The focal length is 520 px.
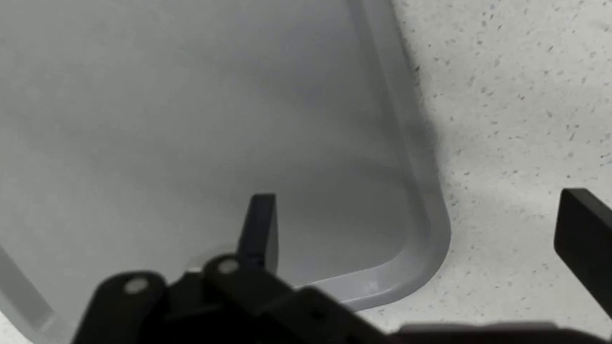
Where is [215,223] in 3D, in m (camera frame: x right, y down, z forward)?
(-0.058, 0.032, 0.336)

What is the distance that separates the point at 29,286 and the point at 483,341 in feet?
1.182

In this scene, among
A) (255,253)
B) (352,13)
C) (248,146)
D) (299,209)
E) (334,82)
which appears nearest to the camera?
(255,253)

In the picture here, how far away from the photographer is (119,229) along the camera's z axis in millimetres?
342

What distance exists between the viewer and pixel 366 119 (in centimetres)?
29.2

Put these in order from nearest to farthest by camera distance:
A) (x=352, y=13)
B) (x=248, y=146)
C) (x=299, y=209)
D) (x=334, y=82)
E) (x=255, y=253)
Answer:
(x=255, y=253)
(x=352, y=13)
(x=334, y=82)
(x=248, y=146)
(x=299, y=209)

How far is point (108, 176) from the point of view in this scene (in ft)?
1.052

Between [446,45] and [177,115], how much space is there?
15.3 centimetres

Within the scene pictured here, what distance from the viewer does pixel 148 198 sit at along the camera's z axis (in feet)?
1.076

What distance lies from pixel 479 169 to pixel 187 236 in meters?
0.189

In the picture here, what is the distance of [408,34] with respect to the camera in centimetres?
26.7

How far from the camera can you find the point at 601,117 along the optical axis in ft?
0.938

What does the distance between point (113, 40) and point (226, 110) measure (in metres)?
0.069

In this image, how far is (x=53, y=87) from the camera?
291 millimetres

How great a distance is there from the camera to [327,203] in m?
0.324

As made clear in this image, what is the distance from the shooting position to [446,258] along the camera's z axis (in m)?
0.344

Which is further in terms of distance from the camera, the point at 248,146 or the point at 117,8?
the point at 248,146

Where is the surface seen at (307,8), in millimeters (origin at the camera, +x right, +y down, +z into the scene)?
(1, -83, 261)

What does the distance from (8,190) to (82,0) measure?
138 millimetres

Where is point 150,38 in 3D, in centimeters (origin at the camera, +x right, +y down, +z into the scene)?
(-8.1, -7.0, 27.3)

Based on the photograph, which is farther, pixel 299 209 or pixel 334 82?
pixel 299 209

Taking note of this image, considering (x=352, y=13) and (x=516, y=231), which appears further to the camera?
(x=516, y=231)

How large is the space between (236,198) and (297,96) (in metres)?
0.079
